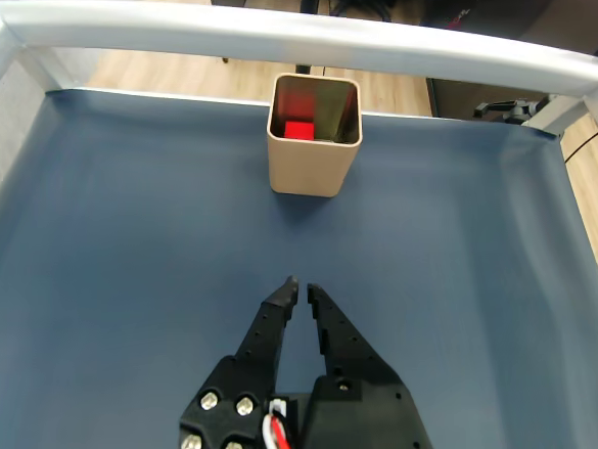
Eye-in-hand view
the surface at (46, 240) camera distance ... 245 mm
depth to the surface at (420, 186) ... 320 mm
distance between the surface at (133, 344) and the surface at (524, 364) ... 339 mm
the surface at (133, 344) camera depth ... 206 mm
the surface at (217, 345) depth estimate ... 212 mm
